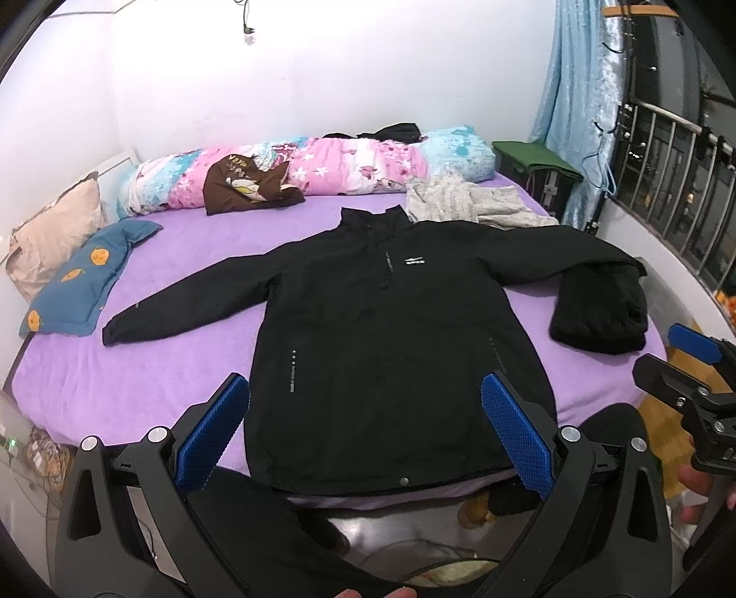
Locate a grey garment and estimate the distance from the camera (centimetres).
column 465, row 203, 81 cm
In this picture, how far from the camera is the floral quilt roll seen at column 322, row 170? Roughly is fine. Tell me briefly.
About 110 cm.
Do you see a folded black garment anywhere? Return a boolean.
true
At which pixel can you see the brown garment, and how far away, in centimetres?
column 249, row 184, 103 cm
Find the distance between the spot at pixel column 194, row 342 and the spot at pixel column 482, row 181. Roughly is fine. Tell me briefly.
Best guess: 126 cm.
